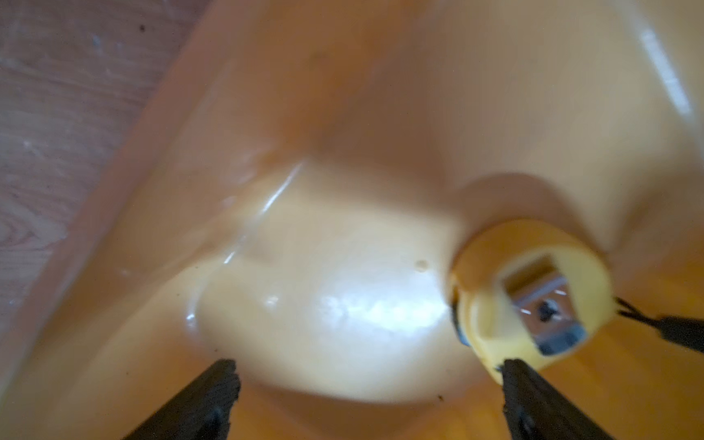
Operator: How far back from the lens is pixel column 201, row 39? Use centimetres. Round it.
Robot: 10 centimetres.
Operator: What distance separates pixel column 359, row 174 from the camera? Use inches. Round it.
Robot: 4 inches.
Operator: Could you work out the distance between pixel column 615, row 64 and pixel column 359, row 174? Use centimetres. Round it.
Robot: 10 centimetres.
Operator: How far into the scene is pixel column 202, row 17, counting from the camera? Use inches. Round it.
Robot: 4 inches.
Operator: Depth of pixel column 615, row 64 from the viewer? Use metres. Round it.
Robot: 0.09 metres.
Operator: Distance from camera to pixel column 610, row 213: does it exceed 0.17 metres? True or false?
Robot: False.
